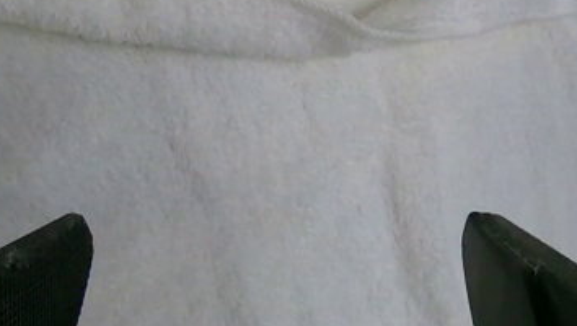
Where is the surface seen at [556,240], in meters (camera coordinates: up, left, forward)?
(-0.043, -0.149, 0.389)

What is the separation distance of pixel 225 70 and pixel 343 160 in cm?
6.4

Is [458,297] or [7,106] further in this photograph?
[458,297]

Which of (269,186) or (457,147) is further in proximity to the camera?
(457,147)

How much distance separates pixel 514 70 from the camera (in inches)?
13.97

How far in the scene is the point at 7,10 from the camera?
0.190 metres

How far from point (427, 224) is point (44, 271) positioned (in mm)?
214

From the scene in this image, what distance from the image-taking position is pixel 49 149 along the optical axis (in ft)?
0.658

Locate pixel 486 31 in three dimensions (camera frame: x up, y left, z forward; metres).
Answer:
(0.063, -0.095, 0.334)

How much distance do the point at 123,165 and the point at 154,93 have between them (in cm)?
2.4

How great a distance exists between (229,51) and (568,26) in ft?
0.772

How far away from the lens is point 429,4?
296 millimetres

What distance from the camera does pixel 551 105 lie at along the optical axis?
380 mm

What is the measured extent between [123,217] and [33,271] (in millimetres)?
97

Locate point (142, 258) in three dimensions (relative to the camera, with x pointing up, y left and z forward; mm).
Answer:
(-29, 45, 222)

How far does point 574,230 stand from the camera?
0.405 metres

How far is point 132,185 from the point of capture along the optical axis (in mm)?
218

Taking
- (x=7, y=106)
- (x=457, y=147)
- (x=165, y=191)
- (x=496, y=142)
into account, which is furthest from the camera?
(x=496, y=142)

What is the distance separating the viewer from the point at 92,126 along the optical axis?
0.684 ft

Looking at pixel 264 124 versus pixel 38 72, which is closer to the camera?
pixel 38 72

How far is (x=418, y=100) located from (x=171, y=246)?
132mm

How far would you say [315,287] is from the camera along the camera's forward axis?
0.885ft

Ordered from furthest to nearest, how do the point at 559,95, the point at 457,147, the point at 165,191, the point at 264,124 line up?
the point at 559,95
the point at 457,147
the point at 264,124
the point at 165,191
